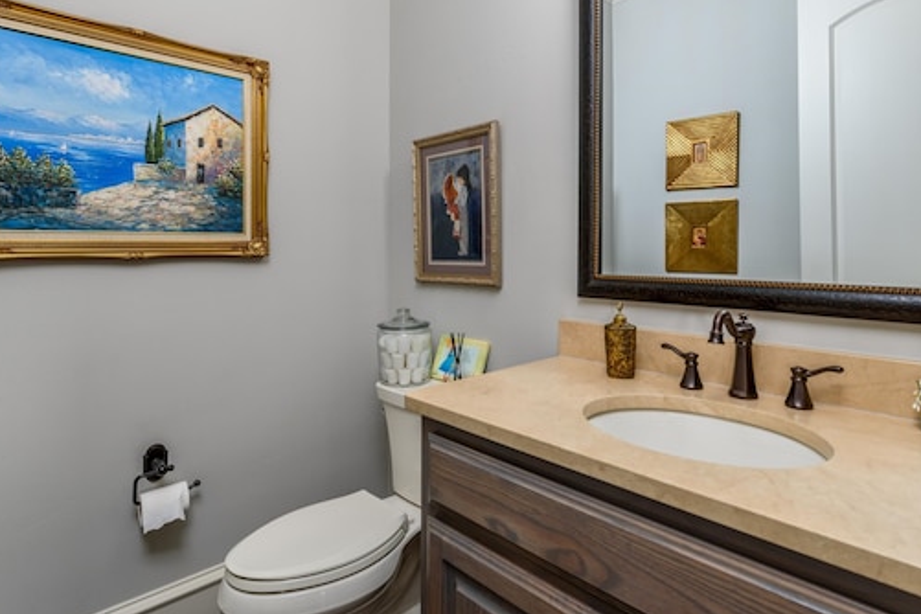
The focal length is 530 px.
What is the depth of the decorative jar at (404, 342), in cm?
174.8
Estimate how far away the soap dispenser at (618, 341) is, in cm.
122.9
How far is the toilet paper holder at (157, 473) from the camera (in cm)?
149.4
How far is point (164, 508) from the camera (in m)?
1.446
